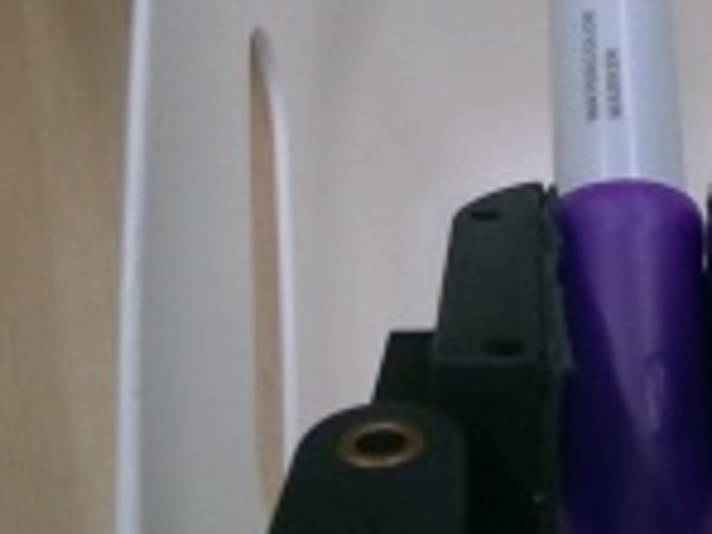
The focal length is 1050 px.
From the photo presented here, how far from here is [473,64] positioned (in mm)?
241

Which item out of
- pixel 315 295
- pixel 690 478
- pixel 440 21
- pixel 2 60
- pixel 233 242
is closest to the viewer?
pixel 690 478

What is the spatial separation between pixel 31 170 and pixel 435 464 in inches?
9.96

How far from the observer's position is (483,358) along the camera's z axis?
0.236 ft

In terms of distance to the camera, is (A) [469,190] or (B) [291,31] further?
(A) [469,190]

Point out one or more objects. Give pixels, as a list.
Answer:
- marker (618, 55)

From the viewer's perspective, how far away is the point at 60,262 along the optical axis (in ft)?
0.933

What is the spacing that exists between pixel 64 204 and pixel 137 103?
0.616 feet

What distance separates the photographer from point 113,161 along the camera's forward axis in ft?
0.972

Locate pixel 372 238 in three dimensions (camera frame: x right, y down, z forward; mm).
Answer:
(5, -7, 246)

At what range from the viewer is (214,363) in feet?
0.391

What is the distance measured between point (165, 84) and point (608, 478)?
0.217ft

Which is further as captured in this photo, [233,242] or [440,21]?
[440,21]

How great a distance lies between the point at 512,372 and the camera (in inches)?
2.80

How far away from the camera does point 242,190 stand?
0.144 metres

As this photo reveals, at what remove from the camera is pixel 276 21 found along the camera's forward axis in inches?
7.04

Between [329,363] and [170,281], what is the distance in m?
0.082

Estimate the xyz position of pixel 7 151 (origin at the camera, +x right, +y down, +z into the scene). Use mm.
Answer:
(-93, -32, 303)
